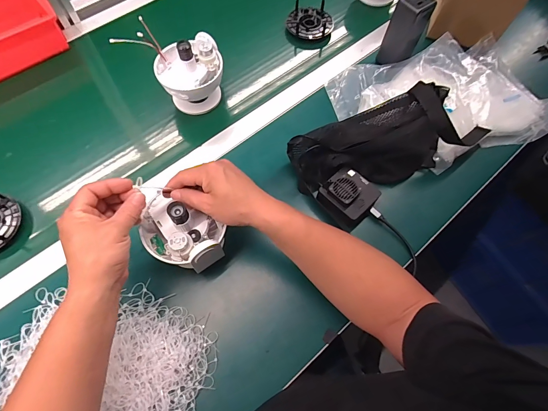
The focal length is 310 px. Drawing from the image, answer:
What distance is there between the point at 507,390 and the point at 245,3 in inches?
35.69

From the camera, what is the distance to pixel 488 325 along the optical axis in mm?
1096

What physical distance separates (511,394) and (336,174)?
0.352 meters

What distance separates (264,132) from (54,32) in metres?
0.461

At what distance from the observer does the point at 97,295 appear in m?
0.313

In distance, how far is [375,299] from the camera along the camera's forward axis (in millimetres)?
361

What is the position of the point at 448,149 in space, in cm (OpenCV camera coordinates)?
(29.6, -9.4, 53.9)

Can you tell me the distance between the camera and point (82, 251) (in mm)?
312

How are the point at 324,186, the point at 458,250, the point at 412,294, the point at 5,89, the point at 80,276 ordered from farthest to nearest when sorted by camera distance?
the point at 458,250 → the point at 5,89 → the point at 324,186 → the point at 412,294 → the point at 80,276

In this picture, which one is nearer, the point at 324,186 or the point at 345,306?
the point at 345,306

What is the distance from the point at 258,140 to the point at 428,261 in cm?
82.1

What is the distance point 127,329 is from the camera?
41.3 cm

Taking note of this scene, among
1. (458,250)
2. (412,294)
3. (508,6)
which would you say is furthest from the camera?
(458,250)

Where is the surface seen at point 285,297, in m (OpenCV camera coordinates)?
(0.016, 0.139, 0.461)

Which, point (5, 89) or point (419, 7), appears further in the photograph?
point (5, 89)

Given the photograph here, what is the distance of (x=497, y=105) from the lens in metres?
0.558

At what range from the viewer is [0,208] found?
0.487 meters

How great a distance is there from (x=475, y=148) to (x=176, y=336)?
570mm

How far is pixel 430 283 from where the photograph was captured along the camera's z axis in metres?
1.125

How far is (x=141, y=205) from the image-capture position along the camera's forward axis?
36.8 cm

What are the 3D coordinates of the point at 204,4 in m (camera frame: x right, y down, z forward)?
(-0.175, -0.506, 0.804)

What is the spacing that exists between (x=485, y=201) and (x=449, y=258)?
273mm

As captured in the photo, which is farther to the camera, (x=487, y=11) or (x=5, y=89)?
(x=5, y=89)
